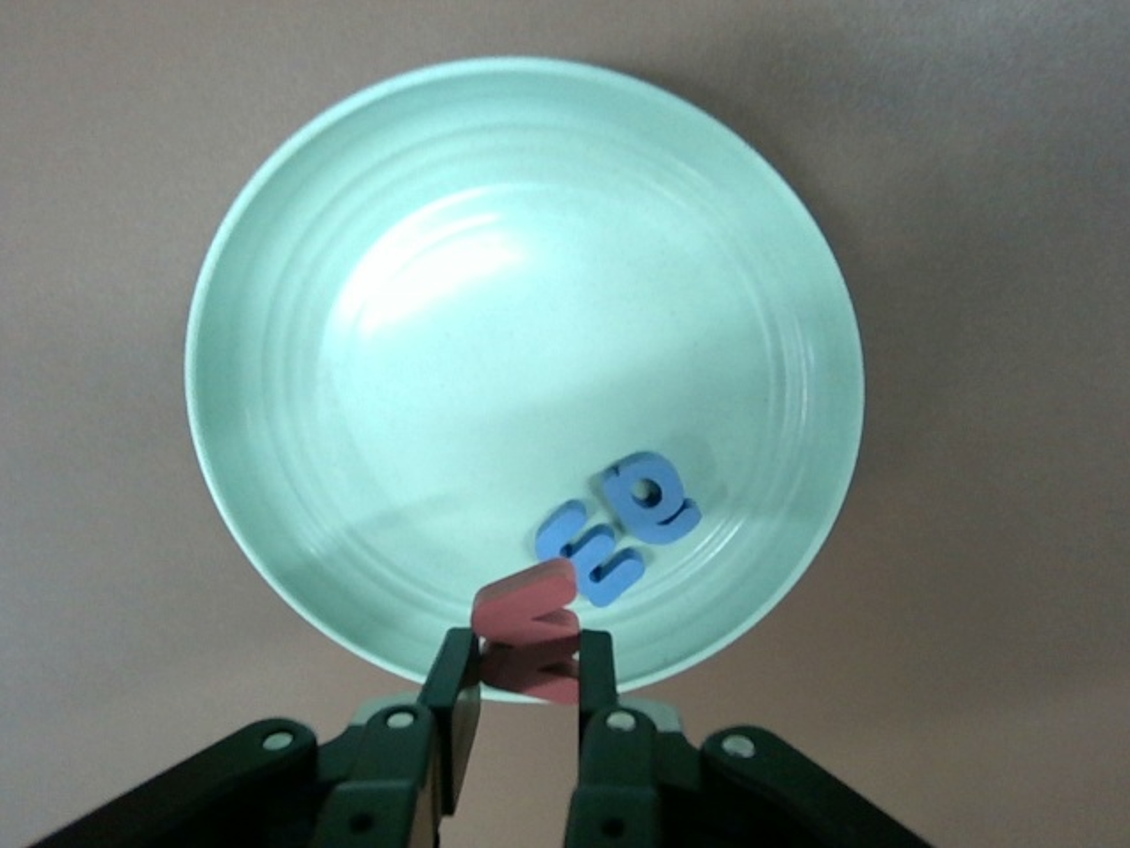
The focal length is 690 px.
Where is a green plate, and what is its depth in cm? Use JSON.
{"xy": [352, 246], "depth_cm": 20.5}
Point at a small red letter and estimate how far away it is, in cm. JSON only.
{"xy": [528, 622], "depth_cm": 15.1}
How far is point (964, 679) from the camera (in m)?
0.261
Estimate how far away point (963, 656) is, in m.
0.258
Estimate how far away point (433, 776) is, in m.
0.108
